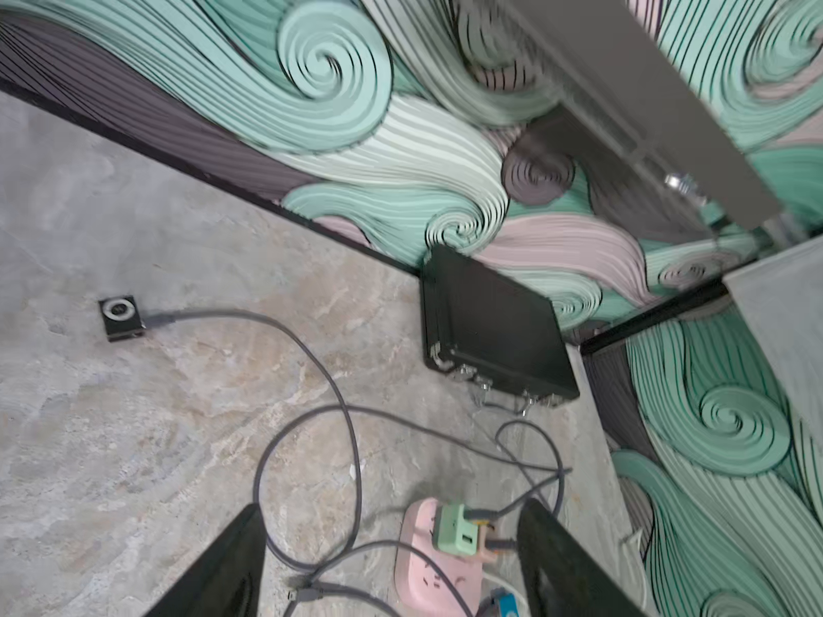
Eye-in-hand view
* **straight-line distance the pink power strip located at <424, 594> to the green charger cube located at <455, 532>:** 6.7 cm.
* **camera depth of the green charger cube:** 34.7 cm.
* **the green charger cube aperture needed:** 4.5 cm.
